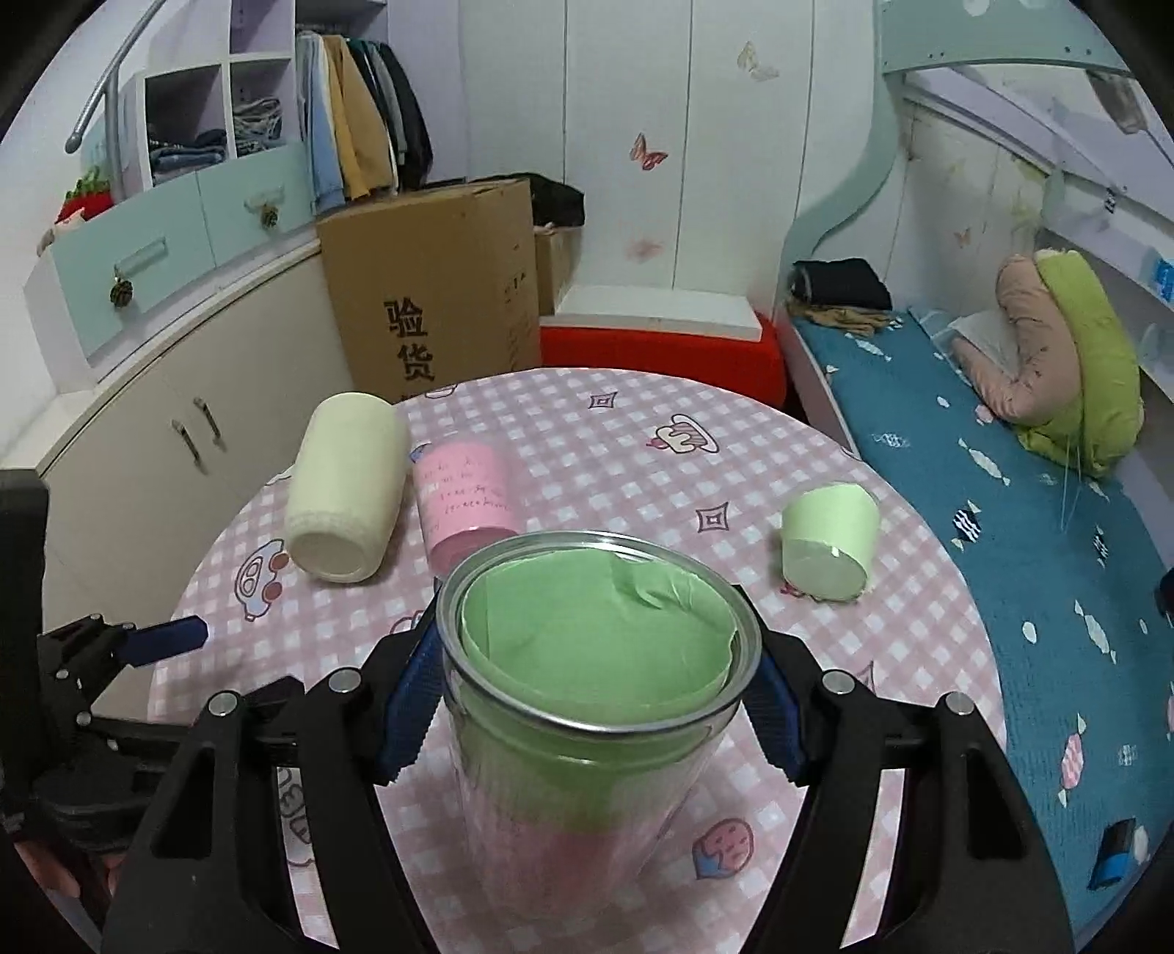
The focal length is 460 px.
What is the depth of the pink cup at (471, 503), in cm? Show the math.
Physical size ≈ 5.5 cm
Edge pixels: (419, 513), (518, 496)
Apparent size = √((518 − 419)² + (513 − 496)²) = 100 px
Depth = focal length × physical size ÷ apparent size = 460 × 5.5 ÷ 100 = 25.3 cm
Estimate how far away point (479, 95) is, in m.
1.083
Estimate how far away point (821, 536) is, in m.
0.213
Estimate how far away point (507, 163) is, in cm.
125.6
